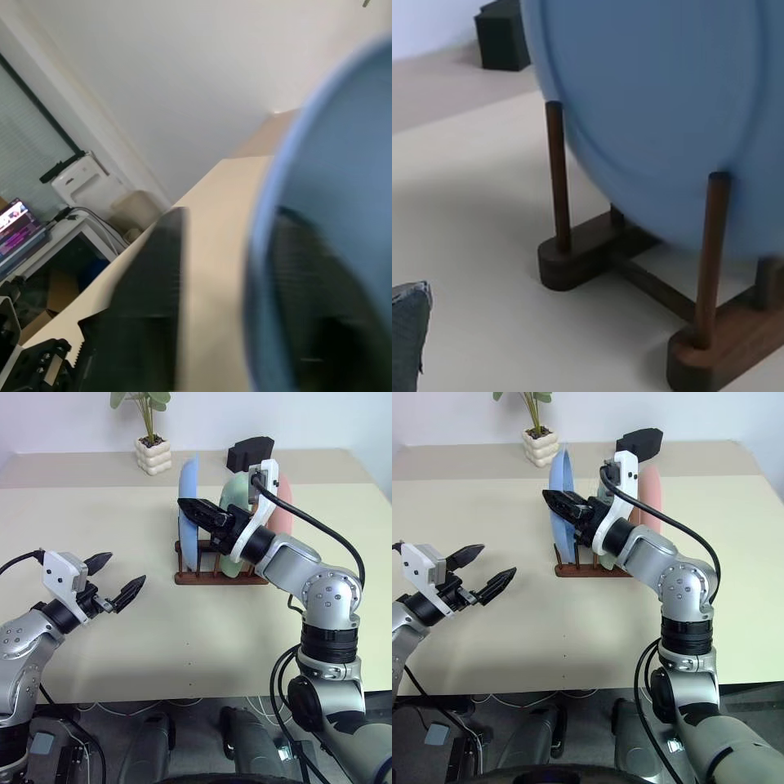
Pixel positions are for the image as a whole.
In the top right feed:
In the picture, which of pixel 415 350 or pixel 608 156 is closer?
pixel 415 350

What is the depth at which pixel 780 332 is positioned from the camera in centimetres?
24.5

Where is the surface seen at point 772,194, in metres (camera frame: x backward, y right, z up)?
(-0.186, 0.059, 0.000)

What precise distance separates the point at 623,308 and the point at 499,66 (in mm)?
410

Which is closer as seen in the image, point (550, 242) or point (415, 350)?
point (415, 350)

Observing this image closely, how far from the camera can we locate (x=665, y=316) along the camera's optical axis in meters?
0.269

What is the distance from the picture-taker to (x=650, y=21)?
20.2 cm

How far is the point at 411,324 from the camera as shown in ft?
0.301

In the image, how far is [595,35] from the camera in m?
0.229

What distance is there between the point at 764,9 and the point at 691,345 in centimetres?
12.6

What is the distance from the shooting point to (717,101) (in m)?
0.188

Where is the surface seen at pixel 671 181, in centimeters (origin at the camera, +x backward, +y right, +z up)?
(-22.1, 3.1, 0.5)

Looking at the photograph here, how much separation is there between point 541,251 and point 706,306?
0.104m

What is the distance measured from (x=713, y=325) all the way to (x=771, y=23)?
0.113 m

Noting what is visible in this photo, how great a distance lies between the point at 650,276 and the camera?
0.276m

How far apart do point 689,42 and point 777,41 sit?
0.033 meters

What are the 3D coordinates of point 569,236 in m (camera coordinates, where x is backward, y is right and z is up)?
(-0.289, -0.010, -0.021)

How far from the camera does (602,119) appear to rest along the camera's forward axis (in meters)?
0.243

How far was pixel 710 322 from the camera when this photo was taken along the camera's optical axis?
218 millimetres

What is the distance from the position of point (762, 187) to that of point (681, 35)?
0.183 feet
